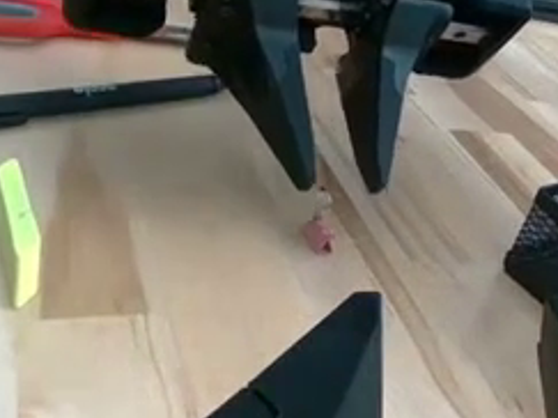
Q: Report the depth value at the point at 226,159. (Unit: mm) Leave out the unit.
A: 328
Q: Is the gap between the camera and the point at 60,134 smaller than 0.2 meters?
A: no
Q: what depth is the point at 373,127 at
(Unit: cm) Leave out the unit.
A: 28.5
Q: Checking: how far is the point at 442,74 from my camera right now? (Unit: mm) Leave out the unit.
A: 338
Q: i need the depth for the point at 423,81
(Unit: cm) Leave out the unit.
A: 45.7
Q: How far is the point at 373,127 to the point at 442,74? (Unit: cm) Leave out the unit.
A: 7.3
